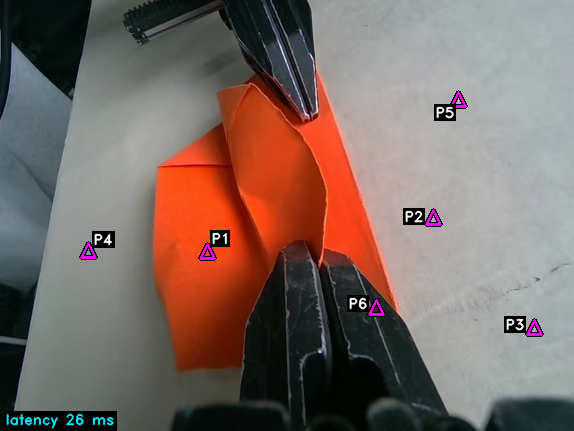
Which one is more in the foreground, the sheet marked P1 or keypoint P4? Pretty sure it's the sheet marked P1.
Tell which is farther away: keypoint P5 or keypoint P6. Looks like keypoint P5.
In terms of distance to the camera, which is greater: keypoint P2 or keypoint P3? The more distant is keypoint P2.
